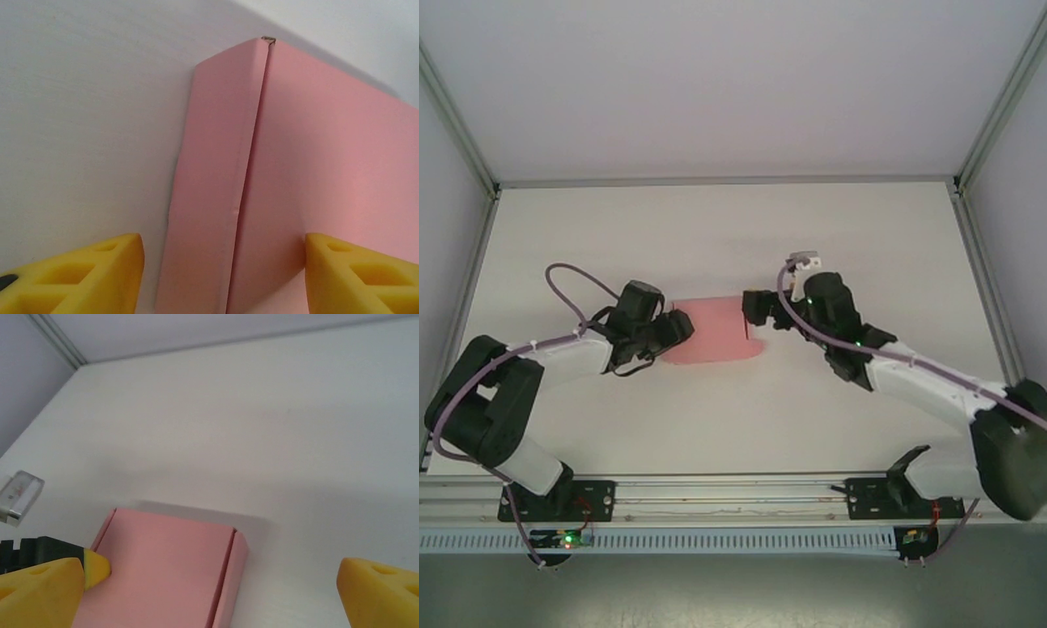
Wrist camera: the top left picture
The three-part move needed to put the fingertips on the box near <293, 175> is 1 inch right, 1 inch up and 0 inches forward.
